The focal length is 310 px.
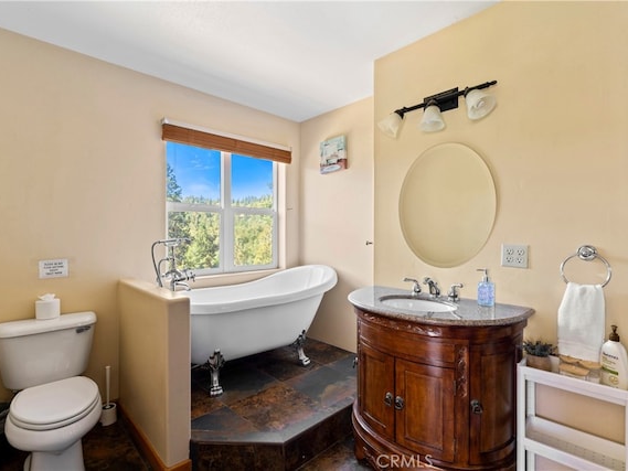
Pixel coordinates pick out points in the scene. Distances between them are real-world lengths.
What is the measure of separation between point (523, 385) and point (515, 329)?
0.79 ft

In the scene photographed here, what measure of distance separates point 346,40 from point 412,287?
1.67m

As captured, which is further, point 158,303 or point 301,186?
point 301,186

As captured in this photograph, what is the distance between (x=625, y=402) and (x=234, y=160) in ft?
10.0

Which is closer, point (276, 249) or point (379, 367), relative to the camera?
point (379, 367)

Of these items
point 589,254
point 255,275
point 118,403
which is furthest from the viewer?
point 255,275

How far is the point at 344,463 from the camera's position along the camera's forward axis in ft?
5.70

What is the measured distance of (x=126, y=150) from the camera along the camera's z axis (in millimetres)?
2307

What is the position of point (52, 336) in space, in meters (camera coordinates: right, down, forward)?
(-1.54, 0.60, 1.82)

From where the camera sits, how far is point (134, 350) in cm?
196

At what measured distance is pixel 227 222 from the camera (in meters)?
3.02

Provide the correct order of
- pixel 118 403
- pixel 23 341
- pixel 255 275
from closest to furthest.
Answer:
pixel 23 341
pixel 118 403
pixel 255 275

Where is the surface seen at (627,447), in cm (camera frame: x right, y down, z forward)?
(119, 81, 120)

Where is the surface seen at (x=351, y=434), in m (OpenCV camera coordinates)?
(0.24, 1.27, 2.00)

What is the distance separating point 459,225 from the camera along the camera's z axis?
6.30 ft

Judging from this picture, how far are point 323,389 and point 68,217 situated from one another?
2.11 metres

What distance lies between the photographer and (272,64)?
2291mm

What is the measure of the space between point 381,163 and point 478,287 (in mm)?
1066

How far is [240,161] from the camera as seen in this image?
312 centimetres

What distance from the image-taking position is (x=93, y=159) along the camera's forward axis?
85.1 inches

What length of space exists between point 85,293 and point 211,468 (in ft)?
4.62

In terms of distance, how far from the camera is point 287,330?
250cm

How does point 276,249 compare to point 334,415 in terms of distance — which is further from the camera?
point 276,249
